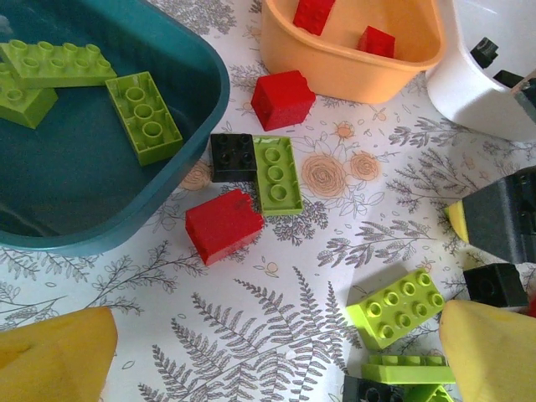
Would the teal tub @ column 77, row 193 be on the right or left hand side of a person looking over the camera's shoulder?
Left
Suppose the robot wants the lime brick @ column 397, row 309 to leave its view as fast as possible. Should it rotate the camera right or left?
Left
If the centre marker had to be moved to sit on the lime brick @ column 397, row 309, should the marker go left or right?
Right
